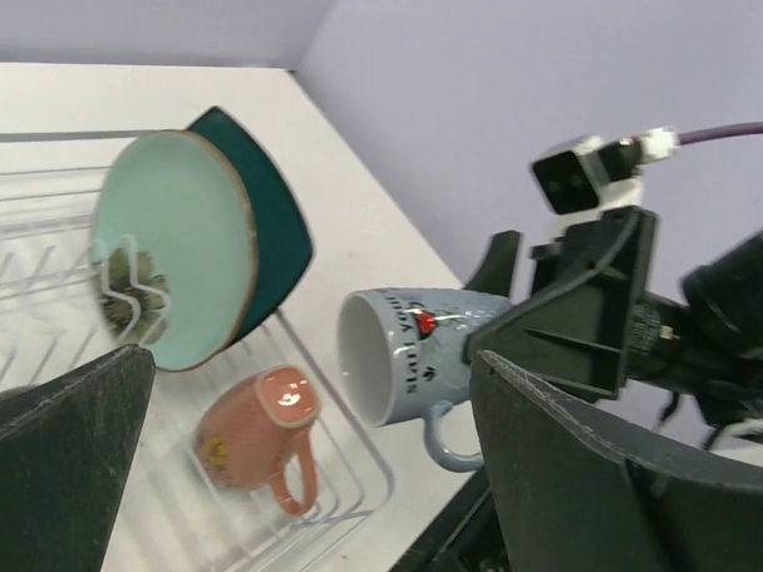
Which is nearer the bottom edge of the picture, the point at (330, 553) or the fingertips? the point at (330, 553)
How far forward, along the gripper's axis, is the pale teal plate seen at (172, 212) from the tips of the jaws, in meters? about 0.257 m
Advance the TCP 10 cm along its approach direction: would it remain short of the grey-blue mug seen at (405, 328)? no
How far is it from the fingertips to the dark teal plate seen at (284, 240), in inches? about 11.4 in
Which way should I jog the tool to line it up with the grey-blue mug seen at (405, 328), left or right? right
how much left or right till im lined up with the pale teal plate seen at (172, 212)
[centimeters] 12.6 cm left
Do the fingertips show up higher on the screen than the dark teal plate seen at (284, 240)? no
